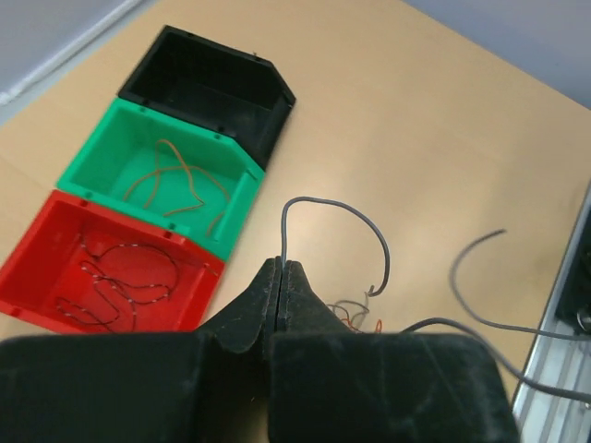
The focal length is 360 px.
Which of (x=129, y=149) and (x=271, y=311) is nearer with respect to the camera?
(x=271, y=311)

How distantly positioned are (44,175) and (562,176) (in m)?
0.712

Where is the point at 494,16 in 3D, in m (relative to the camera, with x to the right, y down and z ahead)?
(0.325, -0.349, 0.592)

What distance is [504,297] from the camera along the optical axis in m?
0.458

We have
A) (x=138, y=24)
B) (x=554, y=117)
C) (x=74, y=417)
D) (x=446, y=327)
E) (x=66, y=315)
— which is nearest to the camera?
(x=74, y=417)

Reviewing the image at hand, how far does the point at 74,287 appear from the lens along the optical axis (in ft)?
1.279

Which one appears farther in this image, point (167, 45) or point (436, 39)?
point (436, 39)

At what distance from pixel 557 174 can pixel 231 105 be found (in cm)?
49.2

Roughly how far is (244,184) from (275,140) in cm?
8.2

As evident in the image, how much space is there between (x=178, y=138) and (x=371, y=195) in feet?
0.830

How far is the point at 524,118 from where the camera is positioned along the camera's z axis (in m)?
0.571

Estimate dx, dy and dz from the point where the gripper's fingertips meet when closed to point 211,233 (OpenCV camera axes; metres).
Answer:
(-0.098, -0.009, 0.282)

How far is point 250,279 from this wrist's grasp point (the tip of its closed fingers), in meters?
0.283

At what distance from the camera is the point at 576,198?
1.731ft

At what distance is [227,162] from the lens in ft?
1.397

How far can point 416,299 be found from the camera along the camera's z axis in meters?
0.442

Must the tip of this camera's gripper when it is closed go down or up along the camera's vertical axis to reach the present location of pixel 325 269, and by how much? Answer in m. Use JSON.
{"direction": "down", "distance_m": 0.036}

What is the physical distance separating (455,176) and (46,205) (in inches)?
19.63

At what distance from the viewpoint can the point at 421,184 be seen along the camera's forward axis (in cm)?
50.1

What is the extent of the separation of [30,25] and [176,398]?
1.960 ft

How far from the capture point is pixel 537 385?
419mm

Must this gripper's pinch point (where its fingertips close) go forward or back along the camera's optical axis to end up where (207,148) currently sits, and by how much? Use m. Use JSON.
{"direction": "forward", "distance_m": 0.261}

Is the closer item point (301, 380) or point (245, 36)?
point (301, 380)

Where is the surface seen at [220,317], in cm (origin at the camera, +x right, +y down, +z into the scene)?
(-1.9, 2.2, 8.6)

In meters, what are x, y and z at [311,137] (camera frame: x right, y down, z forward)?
(0.019, -0.123, 0.502)

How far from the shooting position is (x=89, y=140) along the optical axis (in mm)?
372

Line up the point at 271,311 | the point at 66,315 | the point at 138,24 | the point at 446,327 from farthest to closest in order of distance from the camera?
the point at 138,24
the point at 446,327
the point at 66,315
the point at 271,311
